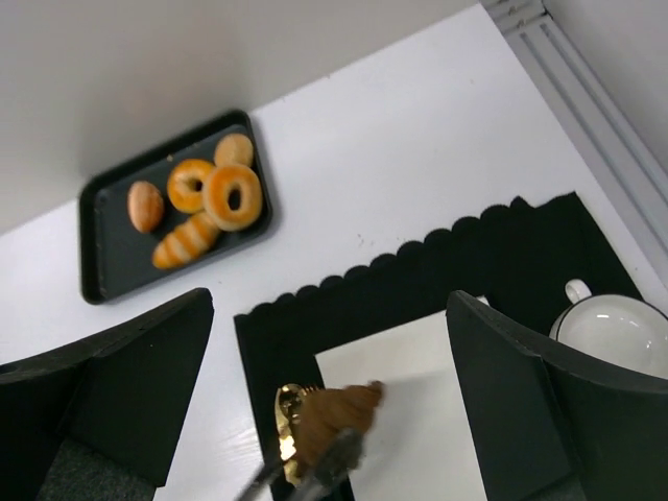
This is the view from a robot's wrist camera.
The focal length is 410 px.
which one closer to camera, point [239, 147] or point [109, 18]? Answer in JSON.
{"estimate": "point [109, 18]"}
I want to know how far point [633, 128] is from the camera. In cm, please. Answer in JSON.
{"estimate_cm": 51.0}
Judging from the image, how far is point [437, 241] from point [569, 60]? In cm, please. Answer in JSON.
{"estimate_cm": 32.1}
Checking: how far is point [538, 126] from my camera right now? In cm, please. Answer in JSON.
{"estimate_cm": 53.0}
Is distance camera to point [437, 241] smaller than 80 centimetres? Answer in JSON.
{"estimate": true}
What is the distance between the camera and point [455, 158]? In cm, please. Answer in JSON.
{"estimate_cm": 54.9}
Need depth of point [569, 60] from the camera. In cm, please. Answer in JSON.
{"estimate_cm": 56.1}
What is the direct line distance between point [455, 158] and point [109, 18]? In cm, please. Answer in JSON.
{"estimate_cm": 46.2}
